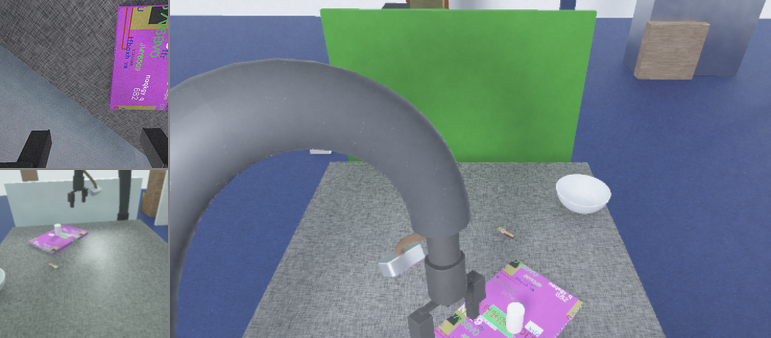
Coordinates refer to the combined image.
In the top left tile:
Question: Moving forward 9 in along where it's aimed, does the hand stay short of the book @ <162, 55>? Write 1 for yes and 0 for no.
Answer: 0

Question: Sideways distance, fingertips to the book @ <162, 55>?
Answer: 0.10 m right

